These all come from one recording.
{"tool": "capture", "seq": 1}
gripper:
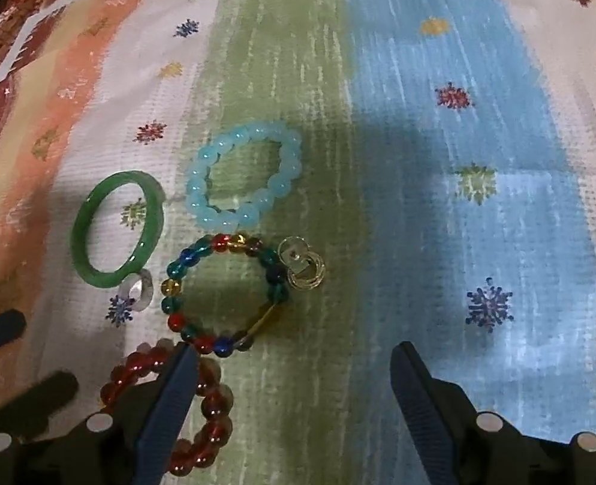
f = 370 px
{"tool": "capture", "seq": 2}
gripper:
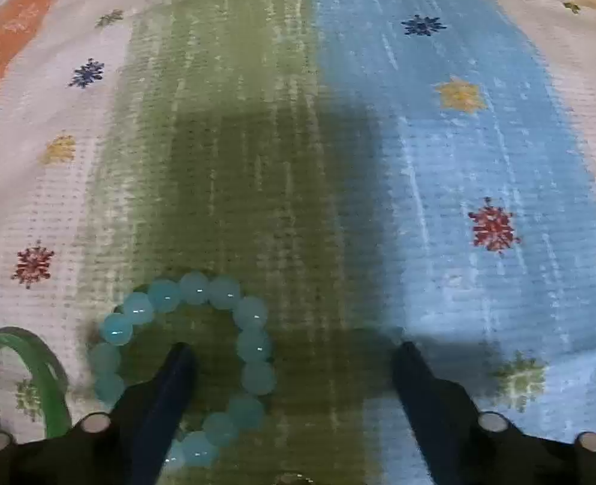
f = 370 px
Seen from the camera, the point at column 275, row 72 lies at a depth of 157 mm.
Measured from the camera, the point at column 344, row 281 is 121 mm away.
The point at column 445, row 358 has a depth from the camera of 109 mm.
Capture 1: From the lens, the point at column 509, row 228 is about 151 mm away.
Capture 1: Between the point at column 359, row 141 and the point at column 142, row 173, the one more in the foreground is the point at column 359, row 141.
